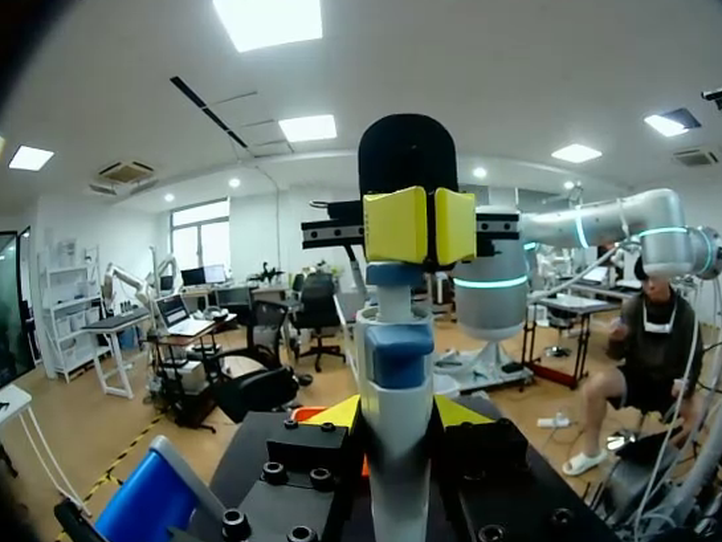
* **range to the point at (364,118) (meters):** 2.76
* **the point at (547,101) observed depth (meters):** 1.91
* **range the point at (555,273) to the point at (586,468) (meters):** 3.74
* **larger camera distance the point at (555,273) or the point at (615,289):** point at (555,273)
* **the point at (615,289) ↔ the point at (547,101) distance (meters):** 2.16
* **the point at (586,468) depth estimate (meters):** 0.85
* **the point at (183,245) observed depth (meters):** 5.25
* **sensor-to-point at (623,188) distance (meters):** 3.96
